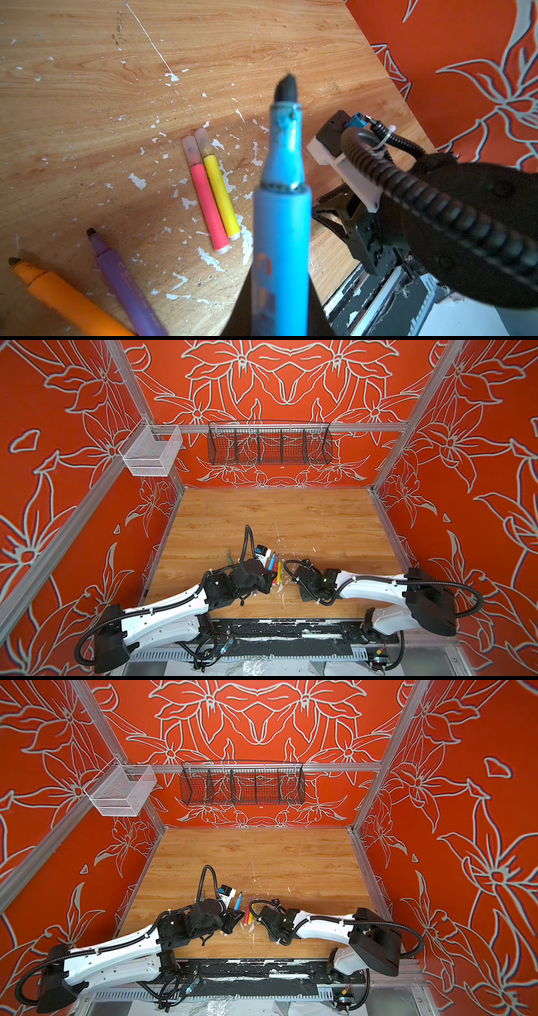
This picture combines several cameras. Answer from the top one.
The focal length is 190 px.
Q1. I'd like to know which is nearer the camera: the spot at (394, 51) or the spot at (80, 299).
A1. the spot at (80, 299)

Q2. Is the spot at (370, 251) in front of the spot at (213, 263), as seen from the camera?
A2. yep

Q3. If I drew a straight line from the spot at (213, 263) to the spot at (80, 299), how long would it be? Answer in m.
A3. 0.107 m

Q4. How far is the spot at (213, 240) from me, looking through this camera? Answer in m.
A4. 0.207 m

Q5. Say the depth of the spot at (254, 50). Answer in m.
A5. 0.341 m

